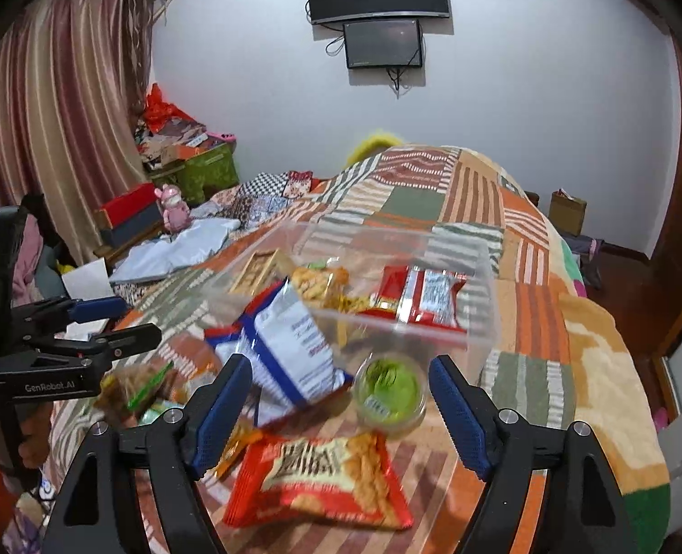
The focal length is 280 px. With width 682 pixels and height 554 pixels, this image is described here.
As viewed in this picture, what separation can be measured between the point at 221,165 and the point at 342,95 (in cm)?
87.9

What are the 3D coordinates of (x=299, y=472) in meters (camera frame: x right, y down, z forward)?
(-0.024, 0.110, 0.130)

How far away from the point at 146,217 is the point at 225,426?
1.27 meters

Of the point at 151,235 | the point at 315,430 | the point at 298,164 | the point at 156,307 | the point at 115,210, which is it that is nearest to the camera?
the point at 315,430

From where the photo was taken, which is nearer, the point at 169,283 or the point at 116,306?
the point at 116,306

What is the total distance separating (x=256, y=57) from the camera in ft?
4.25

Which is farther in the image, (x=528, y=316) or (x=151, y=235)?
(x=151, y=235)

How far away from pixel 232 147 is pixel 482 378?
1.99 meters

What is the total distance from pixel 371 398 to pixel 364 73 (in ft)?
5.30

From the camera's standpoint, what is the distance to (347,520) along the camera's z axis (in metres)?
0.10

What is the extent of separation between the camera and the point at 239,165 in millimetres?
1800

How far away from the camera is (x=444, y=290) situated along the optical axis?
23.5cm

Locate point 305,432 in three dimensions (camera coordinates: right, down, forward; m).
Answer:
(-0.027, 0.119, 0.191)

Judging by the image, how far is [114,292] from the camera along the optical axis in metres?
0.65

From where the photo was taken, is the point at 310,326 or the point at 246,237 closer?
the point at 310,326

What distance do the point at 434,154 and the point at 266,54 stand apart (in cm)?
139.7

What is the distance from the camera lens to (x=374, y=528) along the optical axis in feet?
0.38

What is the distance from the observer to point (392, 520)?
0.11 meters

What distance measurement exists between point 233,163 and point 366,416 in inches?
76.97

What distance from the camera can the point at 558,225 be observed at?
1.14 m

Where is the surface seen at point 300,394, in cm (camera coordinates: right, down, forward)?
(-2.8, 8.0, 17.9)

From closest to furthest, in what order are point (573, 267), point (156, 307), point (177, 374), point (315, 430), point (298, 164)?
point (315, 430)
point (177, 374)
point (156, 307)
point (573, 267)
point (298, 164)

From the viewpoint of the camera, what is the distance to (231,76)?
1.39m
